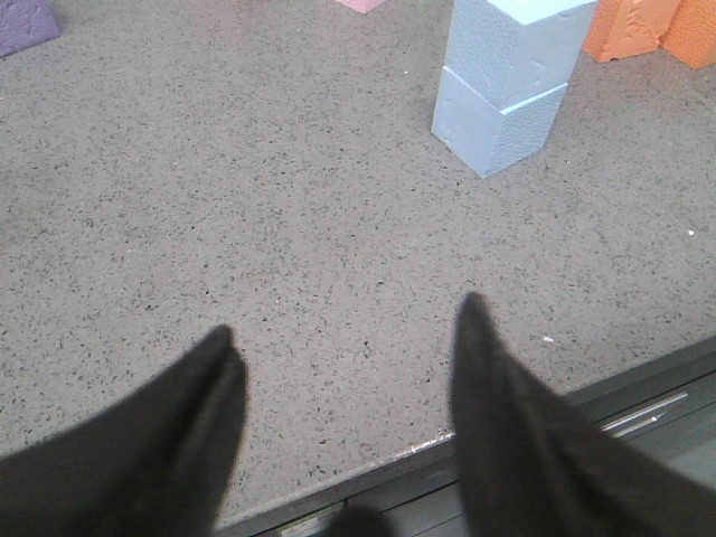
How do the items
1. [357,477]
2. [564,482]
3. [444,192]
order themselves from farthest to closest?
[444,192] > [357,477] > [564,482]

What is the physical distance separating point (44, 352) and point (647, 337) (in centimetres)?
34.1

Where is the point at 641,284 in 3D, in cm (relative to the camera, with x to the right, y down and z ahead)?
(17.5, 2.5, 34.3)

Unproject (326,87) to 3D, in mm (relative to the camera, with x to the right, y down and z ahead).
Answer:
(-27, -129, 455)

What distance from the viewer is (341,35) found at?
502 mm

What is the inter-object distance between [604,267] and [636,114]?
6.47 inches

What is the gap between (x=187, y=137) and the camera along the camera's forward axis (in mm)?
414

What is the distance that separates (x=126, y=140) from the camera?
41.0cm

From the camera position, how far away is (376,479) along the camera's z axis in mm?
281

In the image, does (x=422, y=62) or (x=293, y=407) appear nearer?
(x=293, y=407)

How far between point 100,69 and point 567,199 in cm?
38.7

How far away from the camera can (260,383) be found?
29.8 cm

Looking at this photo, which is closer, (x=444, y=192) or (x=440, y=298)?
(x=440, y=298)

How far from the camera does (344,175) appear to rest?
394 mm

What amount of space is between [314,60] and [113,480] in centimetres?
44.8

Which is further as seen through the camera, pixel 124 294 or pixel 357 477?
pixel 124 294

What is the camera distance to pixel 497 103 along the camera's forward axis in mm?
348

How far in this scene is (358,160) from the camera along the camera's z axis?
40.3 cm

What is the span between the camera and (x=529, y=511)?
0.262 ft

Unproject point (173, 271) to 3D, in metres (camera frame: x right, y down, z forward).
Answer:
(-0.114, 0.017, 0.340)

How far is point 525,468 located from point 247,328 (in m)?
0.252

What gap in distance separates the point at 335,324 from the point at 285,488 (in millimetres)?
91

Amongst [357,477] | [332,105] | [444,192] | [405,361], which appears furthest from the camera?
[332,105]
